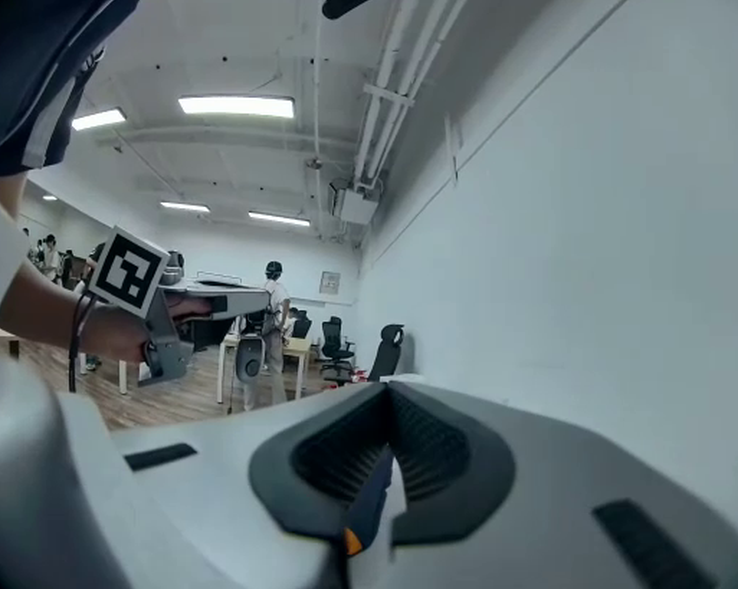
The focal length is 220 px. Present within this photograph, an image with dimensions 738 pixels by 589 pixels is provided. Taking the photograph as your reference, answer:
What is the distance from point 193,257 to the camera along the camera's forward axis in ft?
14.181

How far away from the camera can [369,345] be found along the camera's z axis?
3145 millimetres

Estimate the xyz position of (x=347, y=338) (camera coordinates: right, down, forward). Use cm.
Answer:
(-47.8, 96.9, 475.8)

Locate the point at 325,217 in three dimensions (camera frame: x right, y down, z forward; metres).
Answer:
(-0.899, -1.564, 4.237)

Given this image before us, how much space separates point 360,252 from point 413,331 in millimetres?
3494

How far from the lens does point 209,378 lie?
8.778 ft

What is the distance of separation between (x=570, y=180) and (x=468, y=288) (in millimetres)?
657

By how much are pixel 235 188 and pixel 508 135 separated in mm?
4676

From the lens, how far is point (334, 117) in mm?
2172

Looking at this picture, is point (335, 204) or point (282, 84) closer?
point (282, 84)

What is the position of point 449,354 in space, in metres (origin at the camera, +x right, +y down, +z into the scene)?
(0.434, 0.331, 1.119)

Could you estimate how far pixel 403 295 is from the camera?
1.983m

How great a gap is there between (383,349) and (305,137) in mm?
2732

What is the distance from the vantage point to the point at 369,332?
3.247 m

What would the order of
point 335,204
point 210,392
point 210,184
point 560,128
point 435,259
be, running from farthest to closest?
point 210,184
point 335,204
point 210,392
point 435,259
point 560,128

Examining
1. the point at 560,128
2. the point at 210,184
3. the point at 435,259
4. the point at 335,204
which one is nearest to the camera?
the point at 560,128

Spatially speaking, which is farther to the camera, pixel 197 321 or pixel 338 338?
pixel 338 338

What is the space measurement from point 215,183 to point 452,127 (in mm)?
4486

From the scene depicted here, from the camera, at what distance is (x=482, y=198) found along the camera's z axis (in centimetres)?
92.7

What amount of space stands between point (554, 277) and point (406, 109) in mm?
1586

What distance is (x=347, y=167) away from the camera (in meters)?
2.807

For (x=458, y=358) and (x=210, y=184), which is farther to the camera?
(x=210, y=184)

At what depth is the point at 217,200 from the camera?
146.89 inches
